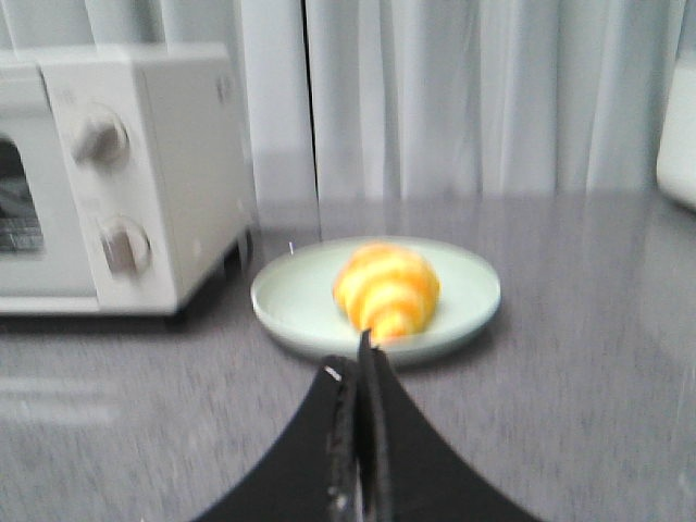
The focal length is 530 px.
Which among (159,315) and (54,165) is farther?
(159,315)

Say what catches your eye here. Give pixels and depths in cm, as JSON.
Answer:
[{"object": "plate", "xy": [462, 285], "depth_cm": 45.8}]

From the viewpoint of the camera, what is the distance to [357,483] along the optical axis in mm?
102

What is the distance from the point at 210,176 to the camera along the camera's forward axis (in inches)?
18.51

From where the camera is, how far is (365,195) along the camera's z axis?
2.567 ft

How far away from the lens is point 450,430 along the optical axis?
0.995ft

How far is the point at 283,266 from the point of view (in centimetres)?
48.0

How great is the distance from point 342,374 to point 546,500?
0.666 ft

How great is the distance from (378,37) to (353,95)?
7.9 centimetres

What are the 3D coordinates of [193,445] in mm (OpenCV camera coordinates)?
(-85, 111, 303)

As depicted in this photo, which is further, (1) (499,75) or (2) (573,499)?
(1) (499,75)

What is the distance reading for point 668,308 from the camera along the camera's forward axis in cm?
42.5

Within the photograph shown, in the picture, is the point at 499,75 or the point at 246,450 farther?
the point at 499,75

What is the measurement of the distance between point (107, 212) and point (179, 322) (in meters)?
0.108

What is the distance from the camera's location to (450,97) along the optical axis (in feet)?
2.358

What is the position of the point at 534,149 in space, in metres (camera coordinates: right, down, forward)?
(0.258, -0.134, 0.730)

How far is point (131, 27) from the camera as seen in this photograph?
27.48 inches

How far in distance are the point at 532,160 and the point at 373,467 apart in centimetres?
72.2
